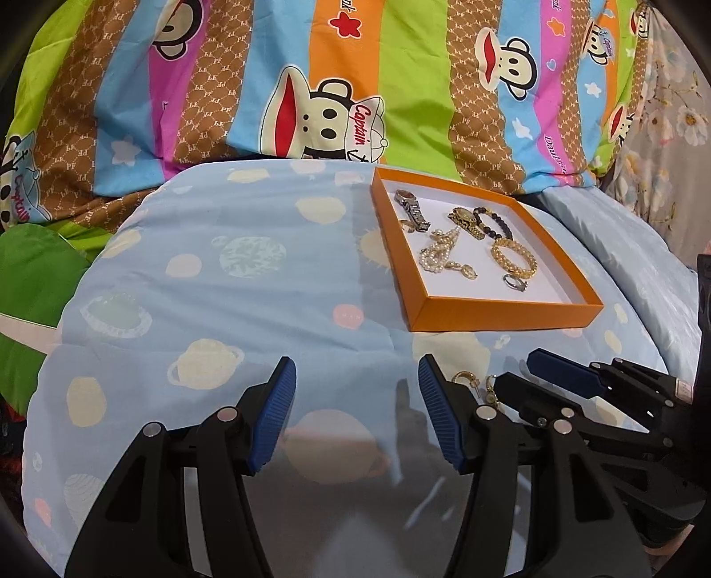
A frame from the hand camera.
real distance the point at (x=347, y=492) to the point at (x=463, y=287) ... 0.17 meters
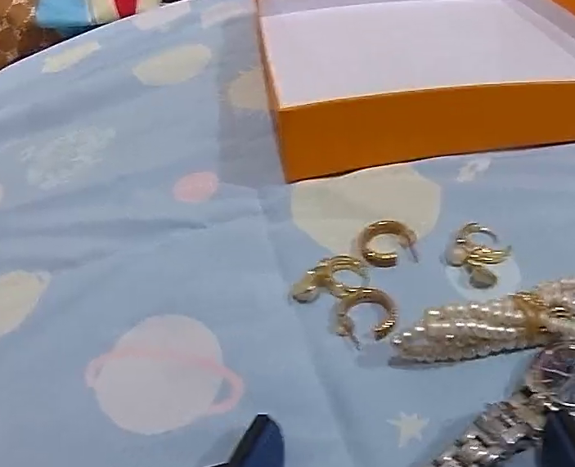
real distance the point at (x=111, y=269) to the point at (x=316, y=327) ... 0.08 meters
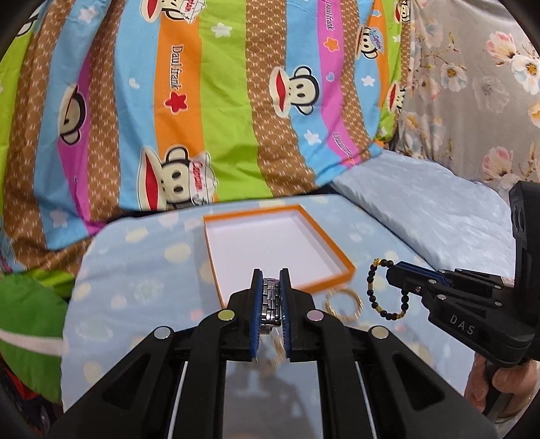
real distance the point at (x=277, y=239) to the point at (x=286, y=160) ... 0.30 meters
